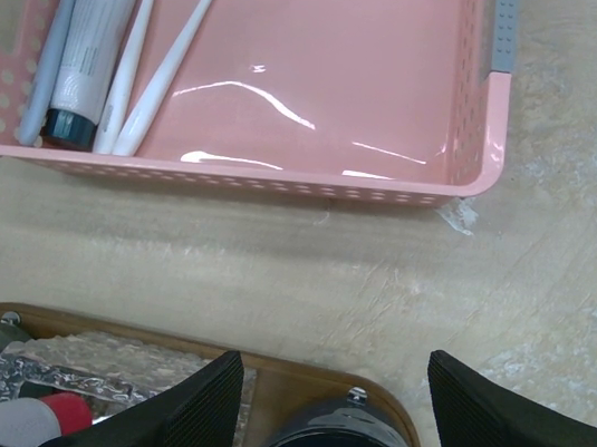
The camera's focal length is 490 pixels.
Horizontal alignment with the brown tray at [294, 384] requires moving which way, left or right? The answer is left.
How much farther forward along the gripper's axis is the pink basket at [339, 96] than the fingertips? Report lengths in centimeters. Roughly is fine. Around 22 centimeters forward.
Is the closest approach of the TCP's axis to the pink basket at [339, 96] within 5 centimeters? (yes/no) Yes.
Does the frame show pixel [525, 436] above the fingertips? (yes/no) No.
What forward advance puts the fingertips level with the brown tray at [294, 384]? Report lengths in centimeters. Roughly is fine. That'd be 7 centimeters.
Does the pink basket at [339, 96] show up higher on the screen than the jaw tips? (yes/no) Yes.
